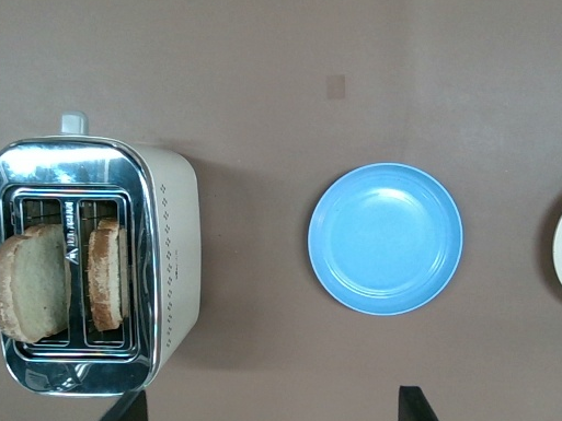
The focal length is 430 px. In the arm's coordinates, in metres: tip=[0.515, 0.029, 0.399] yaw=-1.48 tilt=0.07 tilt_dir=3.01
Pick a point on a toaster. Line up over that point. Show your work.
Toaster: at (71, 178)
Where the gripper would land: (299, 237)
Gap right in the picture ≈ -0.198 m
Gap up in the picture ≈ 0.084 m
Picture right, in the arm's axes = (cos(yaw), sin(yaw)) = (cos(-1.48), sin(-1.48)) = (0.091, -0.996)
Picture up, in the arm's axes = (-sin(yaw), cos(yaw)) = (0.996, 0.091)
Move = gap right × picture right + gap up × picture up = -0.198 × (0.091, -0.996) + 0.084 × (0.996, 0.091) = (0.066, 0.205) m
Goal = tip + move = (0.515, 0.029) + (0.066, 0.205) = (0.581, 0.234) m
Length of the move = √(0.066² + 0.205²) = 0.215 m
Lined up to begin with (within 0.02 m)? 0.215 ≥ 0.02, so no
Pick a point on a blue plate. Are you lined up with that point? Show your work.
Blue plate: at (385, 227)
Where the gripper would land: (299, 237)
Gap right in the picture ≈ 0.112 m
Gap up in the picture ≈ 0.012 m
Picture right, in the arm's axes = (cos(yaw), sin(yaw)) = (cos(-1.48), sin(-1.48)) = (0.091, -0.996)
Picture up, in the arm's axes = (-sin(yaw), cos(yaw)) = (0.996, 0.091)
Move = gap right × picture right + gap up × picture up = 0.112 × (0.091, -0.996) + 0.012 × (0.996, 0.091) = (0.022, -0.110) m
Goal = tip + move = (0.515, 0.029) + (0.022, -0.110) = (0.537, -0.081) m
Length of the move = √(0.022² + (-0.110)²) = 0.112 m
Lined up (within 0.02 m)? 0.112 ≥ 0.02, so no
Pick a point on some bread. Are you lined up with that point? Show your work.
Bread: at (30, 273)
Where the gripper would land: (299, 237)
Gap right in the picture ≈ -0.234 m
Gap up in the picture ≈ 0.002 m
Picture right, in the arm's axes = (cos(yaw), sin(yaw)) = (cos(-1.48), sin(-1.48)) = (0.091, -0.996)
Picture up, in the arm's axes = (-sin(yaw), cos(yaw)) = (0.996, 0.091)
Move = gap right × picture right + gap up × picture up = -0.234 × (0.091, -0.996) + 0.002 × (0.996, 0.091) = (-0.019, 0.233) m
Goal = tip + move = (0.515, 0.029) + (-0.019, 0.233) = (0.496, 0.262) m
Length of the move = √((-0.019)² + 0.233²) = 0.234 m
Lined up (within 0.02 m)? 0.234 ≥ 0.02, so no
